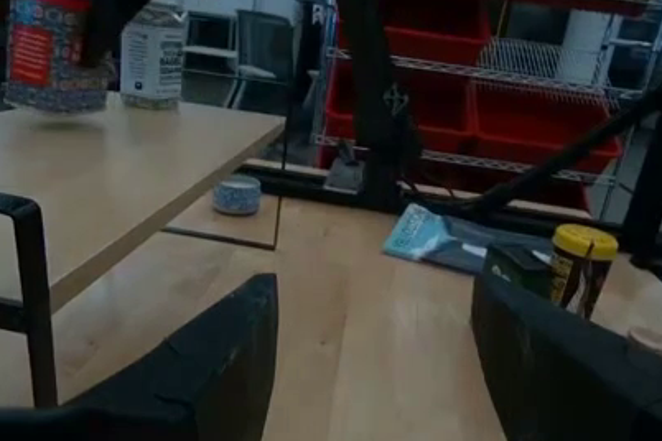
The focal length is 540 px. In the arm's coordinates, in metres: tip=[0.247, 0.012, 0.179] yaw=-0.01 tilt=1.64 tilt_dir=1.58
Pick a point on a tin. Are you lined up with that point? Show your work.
Tin: at (46, 46)
Where the gripper would land if it went straight down: below the picture
Gap right in the picture ≈ -0.206 m
Gap up in the picture ≈ 0.265 m
Picture right, in the arm's axes = (cos(yaw), sin(yaw)) = (cos(-0.01), sin(-0.01)) = (1.000, -0.010)
Picture up, in the arm's axes = (-sin(yaw), cos(yaw)) = (0.010, 1.000)
Move = gap right × picture right + gap up × picture up = -0.206 × (1.000, -0.010) + 0.265 × (0.010, 1.000) = (-0.203, 0.267) m
Target = tip + move = (0.247, 0.012) + (-0.203, 0.267) = (0.044, 0.279) m
Length of the move = √((-0.203)² + 0.267²) = 0.335 m
Lined up (within 0.02 m)? 0.335 ≥ 0.02, so no
